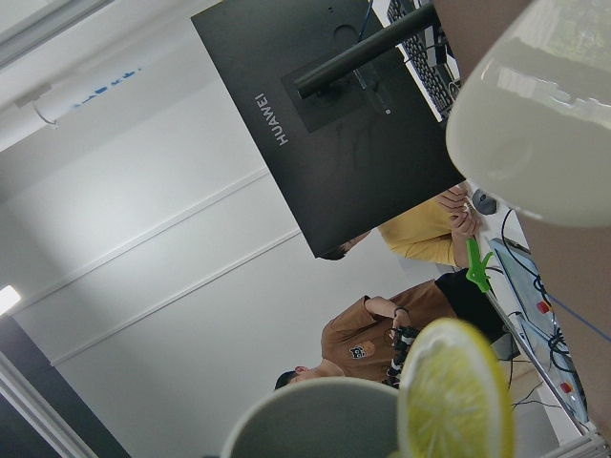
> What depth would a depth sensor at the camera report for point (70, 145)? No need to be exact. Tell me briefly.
Depth: 8ft.
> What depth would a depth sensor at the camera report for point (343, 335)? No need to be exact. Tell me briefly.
Depth: 7ft.
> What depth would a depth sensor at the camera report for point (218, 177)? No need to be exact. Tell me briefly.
Depth: 9ft.
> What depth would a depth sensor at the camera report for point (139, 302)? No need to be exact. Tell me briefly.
Depth: 9ft.
